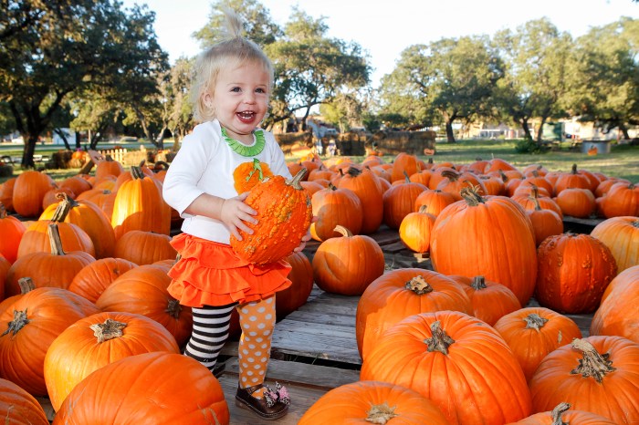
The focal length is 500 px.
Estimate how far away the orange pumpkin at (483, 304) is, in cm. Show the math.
Opposite edges: (462, 276), (493, 326)
Physical span ~ 31.8 cm
Apparent span = sqrt((493 - 462)**2 + (326 - 276)**2) = 59 px
Distance = focal length * physical span / apparent span = 500 * 31.8 / 59 = 269.5 cm
